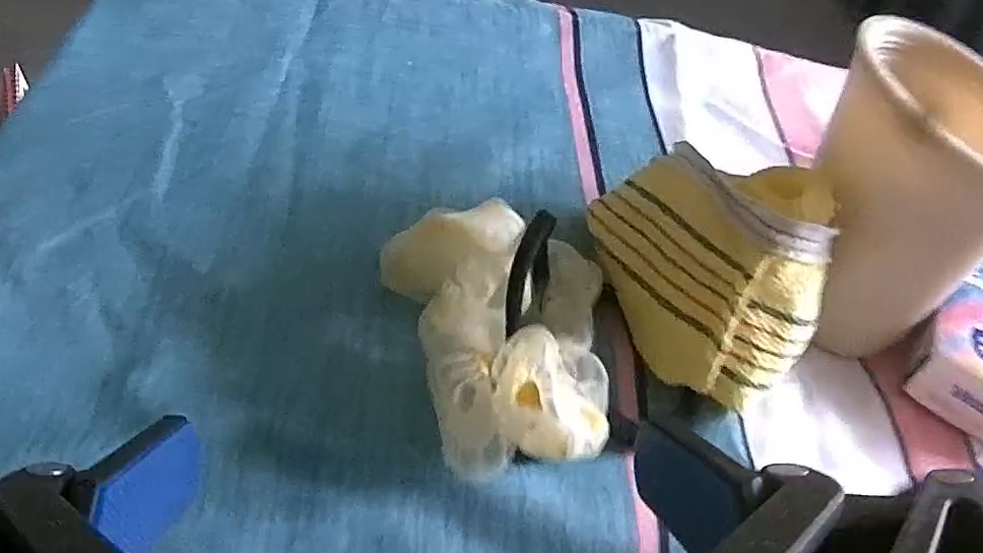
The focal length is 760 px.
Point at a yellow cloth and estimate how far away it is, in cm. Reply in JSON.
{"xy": [713, 262], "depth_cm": 20.3}
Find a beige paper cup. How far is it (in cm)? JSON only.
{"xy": [938, 152], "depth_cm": 17.4}
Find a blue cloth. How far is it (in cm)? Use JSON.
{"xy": [171, 231], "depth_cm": 23.8}
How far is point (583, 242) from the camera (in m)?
0.262
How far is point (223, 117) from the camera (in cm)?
28.0
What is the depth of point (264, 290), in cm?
22.9
